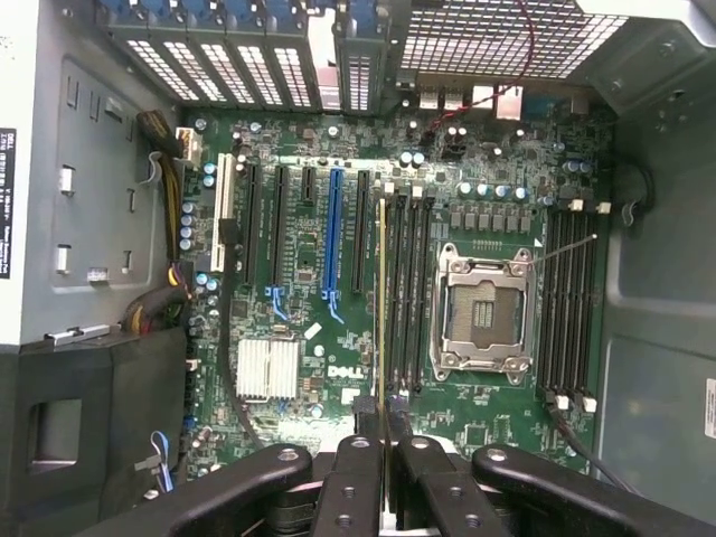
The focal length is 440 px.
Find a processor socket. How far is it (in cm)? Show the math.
Position in the image: (483, 297)
Opposite edges: (480, 370), (485, 259)
Size in the image = sqrt((485 - 480)^2 + (370 - 259)^2) = 111 px
Actual size: about 8.2 cm
Distance = focal length * actual size / size in the image = 440 * 8.2 / 111 = 32.5 cm
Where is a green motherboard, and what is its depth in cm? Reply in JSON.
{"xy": [361, 213], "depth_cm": 32.6}
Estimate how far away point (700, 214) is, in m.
0.247
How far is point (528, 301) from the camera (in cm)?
32.8
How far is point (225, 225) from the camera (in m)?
0.309
